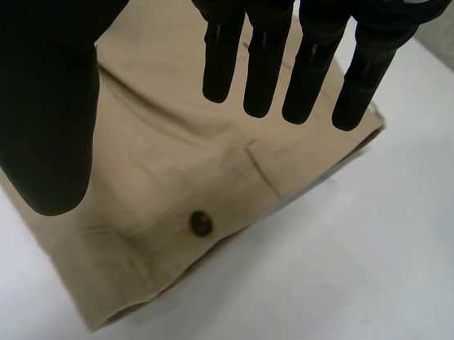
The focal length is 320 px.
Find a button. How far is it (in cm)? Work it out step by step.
Position in the image: (201, 222)
Opposite edges: (189, 224), (212, 224)
Size in pixels = 212 - 189 = 23 px
Physical size ≈ 1.8 cm
Depth = focal length × physical size / size in pixels = 320 × 1.8 / 23 = 25.0 cm
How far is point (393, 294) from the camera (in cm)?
28.0
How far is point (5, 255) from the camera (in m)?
0.198
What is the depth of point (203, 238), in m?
0.245
